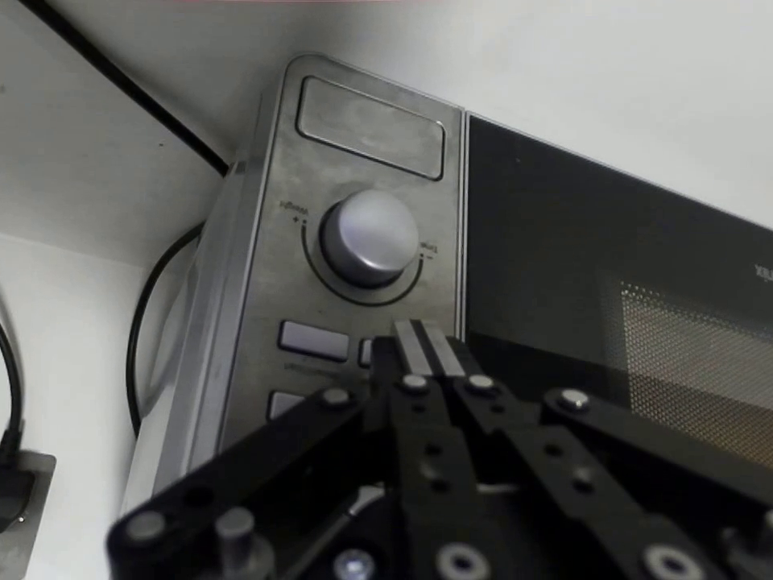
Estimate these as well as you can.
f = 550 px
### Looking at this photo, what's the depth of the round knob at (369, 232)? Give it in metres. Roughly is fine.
0.18 m.

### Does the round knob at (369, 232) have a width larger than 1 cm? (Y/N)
Y.

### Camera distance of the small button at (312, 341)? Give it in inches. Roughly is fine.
7 in.

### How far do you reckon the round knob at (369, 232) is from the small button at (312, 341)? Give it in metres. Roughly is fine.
0.04 m.

